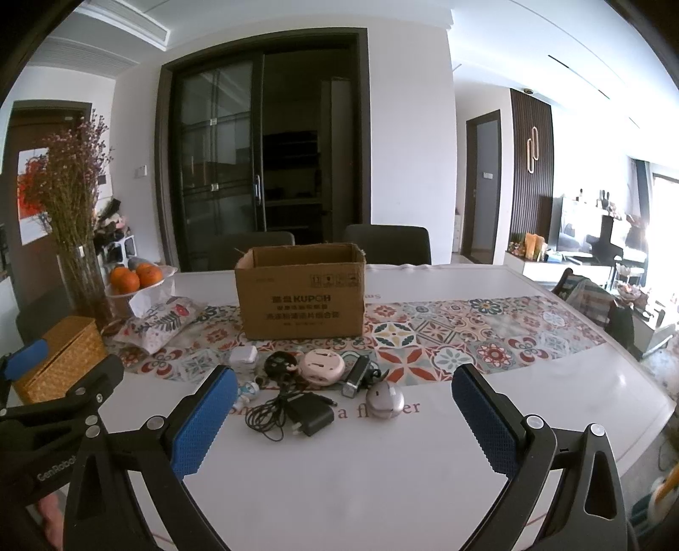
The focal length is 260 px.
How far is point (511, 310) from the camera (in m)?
0.583
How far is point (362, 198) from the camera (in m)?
1.606
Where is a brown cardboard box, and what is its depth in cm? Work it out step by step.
Location: (296, 291)
Edges: (238, 293), (363, 289)
Size in the image = sqrt((363 - 238)^2 + (293 - 289)^2) = 125 px
Actual size ≈ 22.5 cm
Distance from the camera = focal length * actual size / size in the image = 260 * 22.5 / 125 = 46.8 cm
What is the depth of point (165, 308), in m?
0.481
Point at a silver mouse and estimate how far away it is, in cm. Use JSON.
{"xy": [385, 400], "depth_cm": 31.8}
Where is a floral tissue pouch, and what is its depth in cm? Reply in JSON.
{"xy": [152, 332], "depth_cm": 41.9}
